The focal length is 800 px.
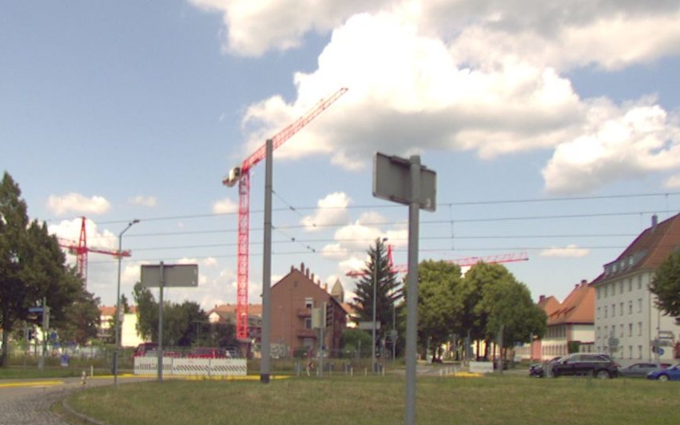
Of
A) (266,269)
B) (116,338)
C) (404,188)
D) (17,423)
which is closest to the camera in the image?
(404,188)

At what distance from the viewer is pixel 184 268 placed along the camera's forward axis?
26.5 m

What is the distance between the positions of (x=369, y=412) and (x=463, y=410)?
195 centimetres

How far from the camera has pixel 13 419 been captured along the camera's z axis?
13.9 meters

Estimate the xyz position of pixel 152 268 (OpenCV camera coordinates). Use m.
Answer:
(-6.36, 1.79, 26.39)

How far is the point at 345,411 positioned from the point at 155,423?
13.0 feet

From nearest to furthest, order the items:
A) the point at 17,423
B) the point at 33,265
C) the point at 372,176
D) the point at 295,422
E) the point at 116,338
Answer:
the point at 372,176 < the point at 295,422 < the point at 17,423 < the point at 116,338 < the point at 33,265

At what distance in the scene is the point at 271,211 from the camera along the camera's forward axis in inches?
1132

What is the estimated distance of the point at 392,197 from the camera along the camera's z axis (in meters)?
8.54

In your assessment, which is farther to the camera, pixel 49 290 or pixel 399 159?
pixel 49 290

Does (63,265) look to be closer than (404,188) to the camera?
No

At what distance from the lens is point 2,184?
60629mm

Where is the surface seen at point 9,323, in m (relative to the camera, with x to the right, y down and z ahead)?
(-25.72, 8.21, 58.89)

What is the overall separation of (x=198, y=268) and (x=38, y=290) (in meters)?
35.3

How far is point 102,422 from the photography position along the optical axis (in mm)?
12278

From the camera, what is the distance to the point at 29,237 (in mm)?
60940

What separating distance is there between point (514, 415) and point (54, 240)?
2139 inches

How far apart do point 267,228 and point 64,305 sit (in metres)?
37.2

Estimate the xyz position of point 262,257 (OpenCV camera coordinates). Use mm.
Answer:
(-2779, 1548, 28401)

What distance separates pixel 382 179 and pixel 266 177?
2057 centimetres

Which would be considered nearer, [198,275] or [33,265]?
[198,275]

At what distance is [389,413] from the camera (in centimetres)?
1341

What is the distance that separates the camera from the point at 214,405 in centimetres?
1532
